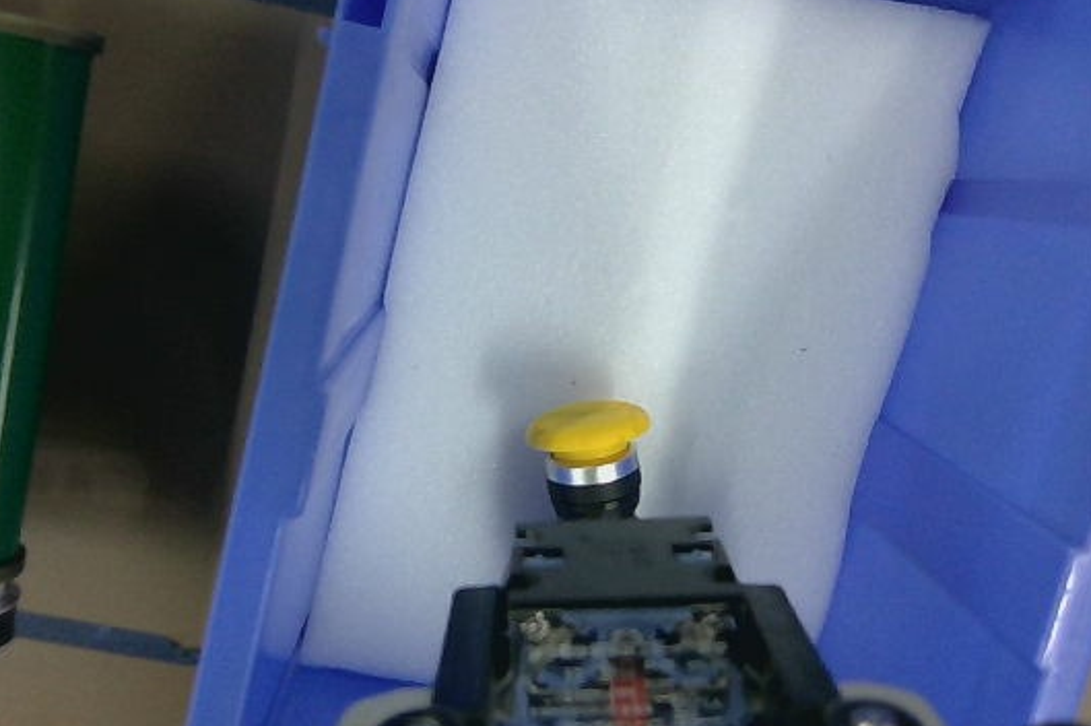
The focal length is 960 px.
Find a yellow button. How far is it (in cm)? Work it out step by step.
Location: (590, 432)
Endpoints: (529, 441), (647, 425)
Size in the image = sqrt((647 - 529)^2 + (441 - 425)^2) = 119 px
Actual size ≈ 3.7 cm
Depth = focal length * actual size / size in the image = 960 * 3.7 / 119 = 29.8 cm
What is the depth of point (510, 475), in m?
0.319
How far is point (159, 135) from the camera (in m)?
0.326
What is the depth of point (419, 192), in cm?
30.3
